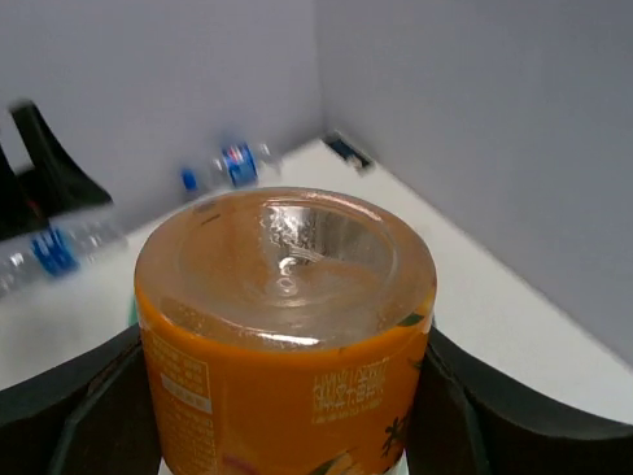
Judging by eye, the surface at (46, 392) is 3 in from the camera.
Of the surface at (49, 131) and the surface at (317, 353), the one in front from the camera's view is the surface at (317, 353).
Judging by eye, the surface at (369, 174) is 32 in from the camera.
The segment joining the surface at (243, 444) and the surface at (317, 353) has a length of 1 in.
In camera coordinates, the surface at (243, 444) has a depth of 4 in.
The z-distance from the camera to the surface at (463, 392) is 3 in.
From where the picture was taken, the surface at (309, 357) is about 3 in away.
